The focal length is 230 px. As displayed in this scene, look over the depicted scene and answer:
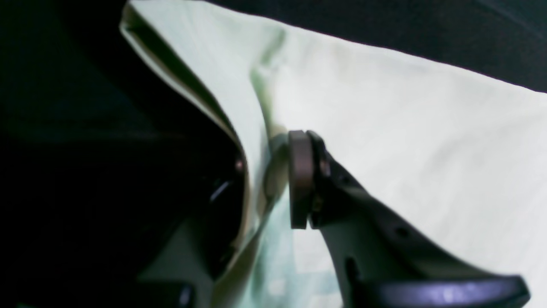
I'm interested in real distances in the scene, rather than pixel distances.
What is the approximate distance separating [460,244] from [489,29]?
0.471 feet

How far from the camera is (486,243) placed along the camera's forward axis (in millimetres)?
148

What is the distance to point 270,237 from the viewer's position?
114mm

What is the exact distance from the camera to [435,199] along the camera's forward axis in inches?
5.65

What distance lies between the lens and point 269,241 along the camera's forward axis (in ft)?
0.37

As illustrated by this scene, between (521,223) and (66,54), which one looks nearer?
(66,54)

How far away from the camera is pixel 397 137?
0.463 ft

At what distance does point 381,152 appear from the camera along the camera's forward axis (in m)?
0.14

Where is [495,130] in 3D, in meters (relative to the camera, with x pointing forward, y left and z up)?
(0.152, -0.143, 0.017)

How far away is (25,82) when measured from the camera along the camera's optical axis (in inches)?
4.20

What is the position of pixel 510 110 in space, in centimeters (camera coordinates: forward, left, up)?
(15.4, -15.7, 3.1)

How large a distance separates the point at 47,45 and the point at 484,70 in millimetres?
251

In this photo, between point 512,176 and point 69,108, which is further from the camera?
point 512,176

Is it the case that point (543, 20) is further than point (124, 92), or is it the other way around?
point (543, 20)

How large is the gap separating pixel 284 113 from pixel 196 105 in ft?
0.14

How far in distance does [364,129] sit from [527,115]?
0.12 m

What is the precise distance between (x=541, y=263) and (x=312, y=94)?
7.67 inches

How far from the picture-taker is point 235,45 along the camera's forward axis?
117 millimetres

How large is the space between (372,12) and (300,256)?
5.91 inches

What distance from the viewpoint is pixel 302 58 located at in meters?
0.13

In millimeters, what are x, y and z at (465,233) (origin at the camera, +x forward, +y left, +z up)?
(146, -119, -49)
